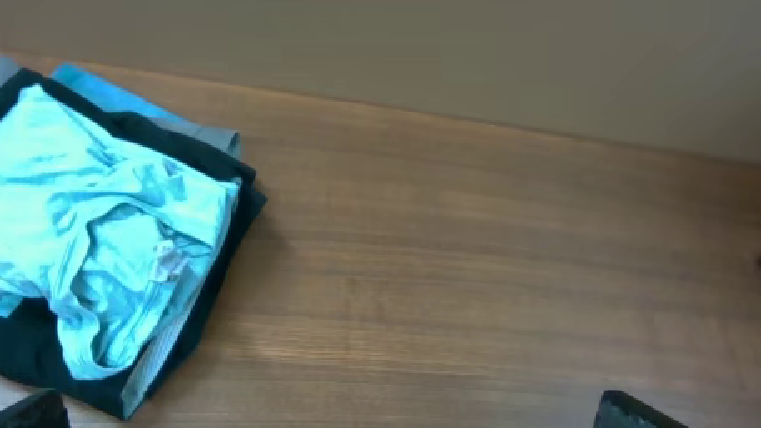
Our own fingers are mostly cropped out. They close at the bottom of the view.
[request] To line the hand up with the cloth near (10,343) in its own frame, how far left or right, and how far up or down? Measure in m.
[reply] left by 0.256 meters, down by 0.196 meters
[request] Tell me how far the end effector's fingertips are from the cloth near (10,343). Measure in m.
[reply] ~0.419 meters
